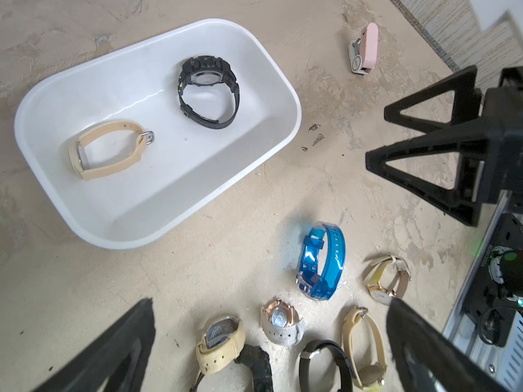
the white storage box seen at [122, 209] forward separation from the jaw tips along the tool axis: 14.1 centimetres
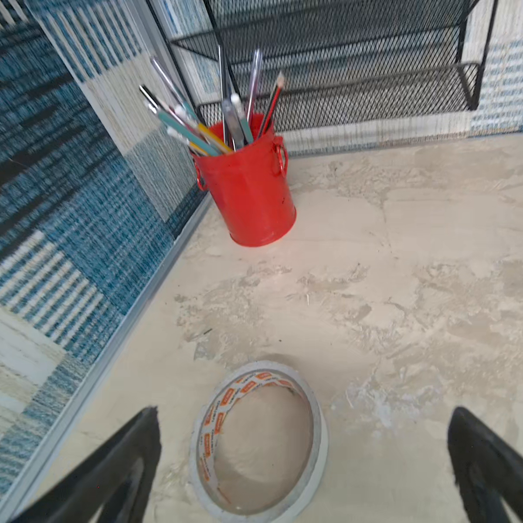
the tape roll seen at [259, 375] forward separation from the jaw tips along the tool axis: 9.8 centimetres
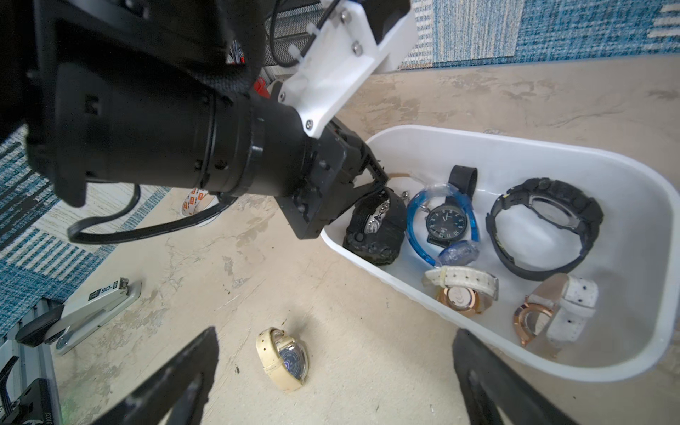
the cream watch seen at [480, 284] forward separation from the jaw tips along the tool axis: 6.9 centimetres
